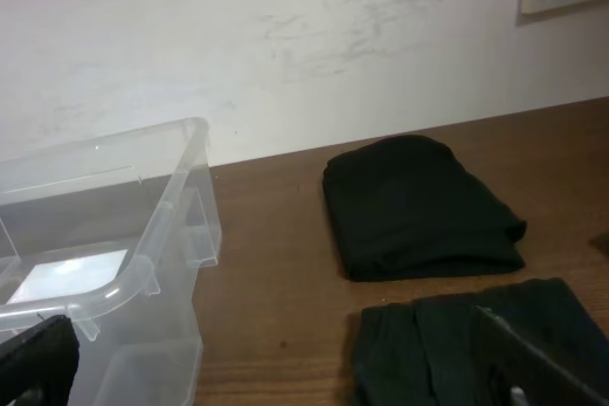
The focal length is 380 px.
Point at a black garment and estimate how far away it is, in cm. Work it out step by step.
Pixel: (424, 225)
Opposite edges: (329, 211), (499, 202)
Apparent size = sqrt((499 - 329)^2 + (211 - 202)^2) = 170 px
True size: about 15.7 cm
Distance from the camera = focal length * true size / apparent size = 380 * 15.7 / 170 = 35.1 cm
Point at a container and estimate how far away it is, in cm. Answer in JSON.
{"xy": [70, 231], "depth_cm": 48.5}
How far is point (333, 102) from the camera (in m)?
0.581
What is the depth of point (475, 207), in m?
0.345
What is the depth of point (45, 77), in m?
0.586
